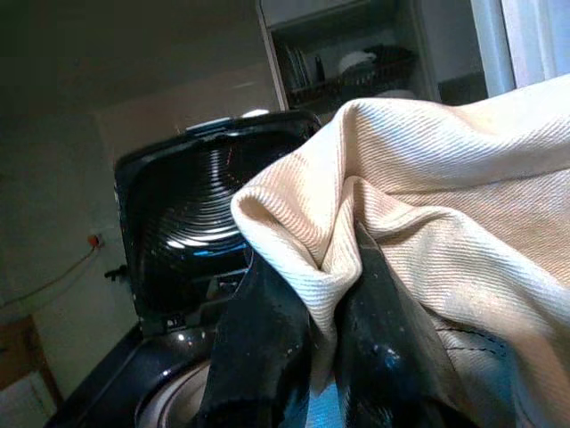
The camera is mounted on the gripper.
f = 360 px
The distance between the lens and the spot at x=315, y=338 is 0.066 meters.
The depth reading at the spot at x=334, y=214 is 0.076 meters.
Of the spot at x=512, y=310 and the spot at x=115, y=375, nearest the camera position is the spot at x=512, y=310.
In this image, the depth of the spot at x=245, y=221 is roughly 0.066 meters.
